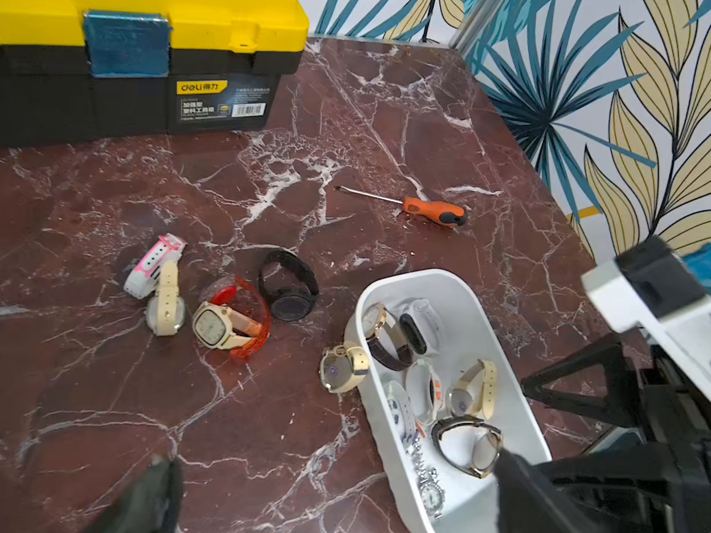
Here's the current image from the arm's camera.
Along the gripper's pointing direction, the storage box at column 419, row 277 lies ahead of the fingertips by 31.2 centimeters.
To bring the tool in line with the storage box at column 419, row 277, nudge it right.
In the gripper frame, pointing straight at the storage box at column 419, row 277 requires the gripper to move down.
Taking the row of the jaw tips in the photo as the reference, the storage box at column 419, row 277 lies above it.
